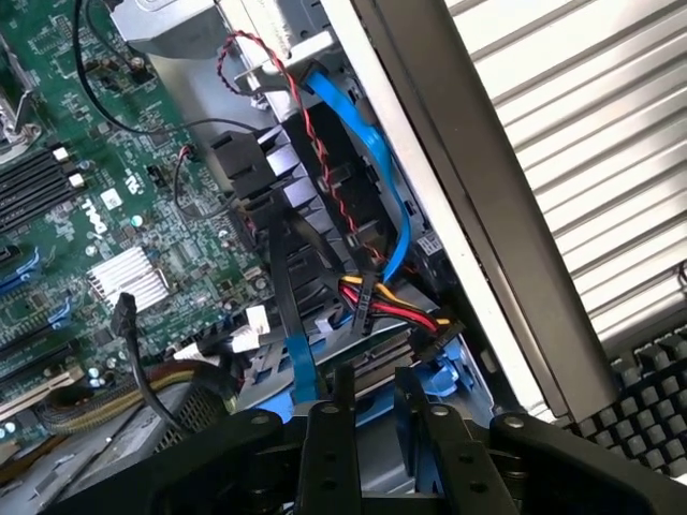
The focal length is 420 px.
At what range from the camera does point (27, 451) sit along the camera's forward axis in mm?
323

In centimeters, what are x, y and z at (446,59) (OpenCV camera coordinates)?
(4.2, -8.2, 17.0)

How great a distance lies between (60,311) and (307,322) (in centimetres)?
19.1

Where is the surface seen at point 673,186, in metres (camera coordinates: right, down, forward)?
(0.289, -0.066, 0.365)

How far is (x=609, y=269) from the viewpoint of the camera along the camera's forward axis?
1.224 ft

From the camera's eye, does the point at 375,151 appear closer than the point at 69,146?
Yes

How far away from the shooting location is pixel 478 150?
17.4cm

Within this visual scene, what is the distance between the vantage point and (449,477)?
78 millimetres

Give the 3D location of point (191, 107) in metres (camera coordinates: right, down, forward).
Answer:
(-0.116, -0.118, 0.321)

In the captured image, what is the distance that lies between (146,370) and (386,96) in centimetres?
21.1

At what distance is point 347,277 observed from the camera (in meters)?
0.160

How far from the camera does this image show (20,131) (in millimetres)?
302

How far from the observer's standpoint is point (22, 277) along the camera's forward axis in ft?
0.994

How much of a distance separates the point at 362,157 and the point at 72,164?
0.684ft

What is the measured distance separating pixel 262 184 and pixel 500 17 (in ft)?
0.821

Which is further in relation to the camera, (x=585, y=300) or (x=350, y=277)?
(x=585, y=300)

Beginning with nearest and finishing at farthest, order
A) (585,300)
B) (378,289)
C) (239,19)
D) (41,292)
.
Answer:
1. (378,289)
2. (239,19)
3. (41,292)
4. (585,300)

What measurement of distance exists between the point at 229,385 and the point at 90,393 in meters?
0.099

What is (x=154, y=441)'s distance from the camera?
0.235 metres

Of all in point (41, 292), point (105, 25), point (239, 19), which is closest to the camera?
point (239, 19)

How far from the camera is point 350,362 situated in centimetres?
20.4

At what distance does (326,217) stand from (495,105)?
0.660 ft

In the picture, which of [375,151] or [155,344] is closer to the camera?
[375,151]
